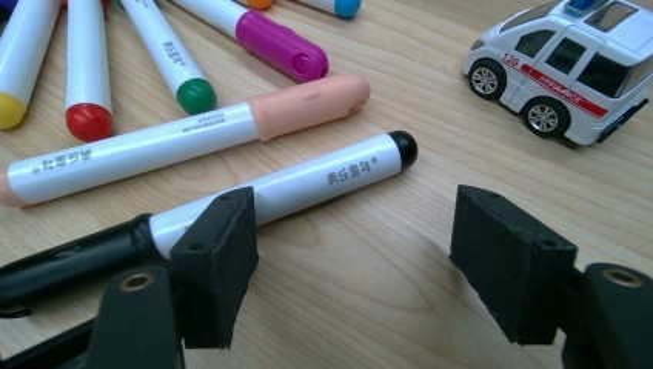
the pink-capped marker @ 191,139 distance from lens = 119 mm
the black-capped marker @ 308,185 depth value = 110 mm
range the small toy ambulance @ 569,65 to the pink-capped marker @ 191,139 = 134 mm
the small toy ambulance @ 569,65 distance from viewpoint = 114 mm
